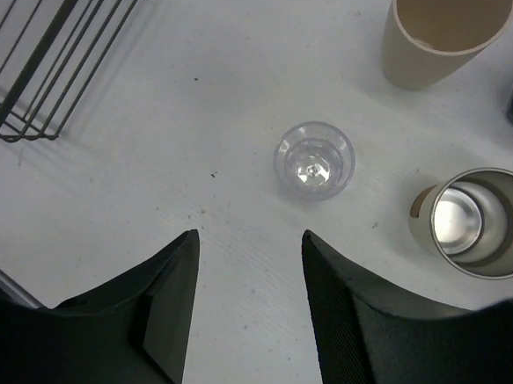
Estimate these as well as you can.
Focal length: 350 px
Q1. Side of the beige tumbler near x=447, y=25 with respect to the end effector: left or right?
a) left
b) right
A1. b

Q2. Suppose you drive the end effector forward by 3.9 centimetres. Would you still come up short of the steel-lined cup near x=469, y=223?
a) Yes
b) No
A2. a

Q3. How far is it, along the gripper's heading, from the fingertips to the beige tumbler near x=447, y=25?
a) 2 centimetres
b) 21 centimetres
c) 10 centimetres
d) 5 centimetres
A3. b

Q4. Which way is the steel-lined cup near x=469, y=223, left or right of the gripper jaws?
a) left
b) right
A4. b

